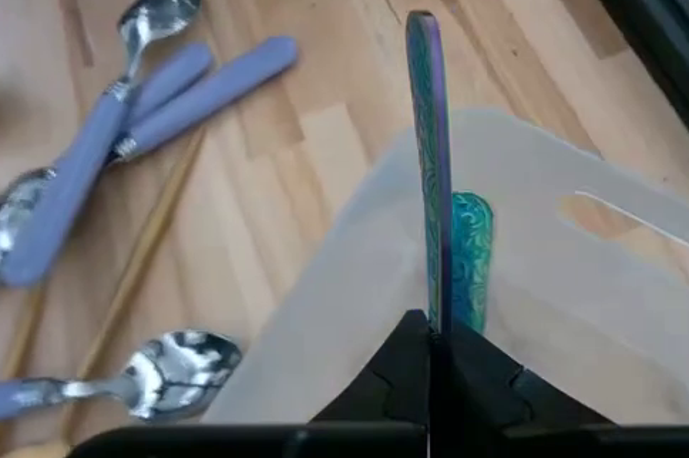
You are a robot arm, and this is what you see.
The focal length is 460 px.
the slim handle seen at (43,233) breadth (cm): 1.5
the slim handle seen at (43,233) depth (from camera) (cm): 17.5
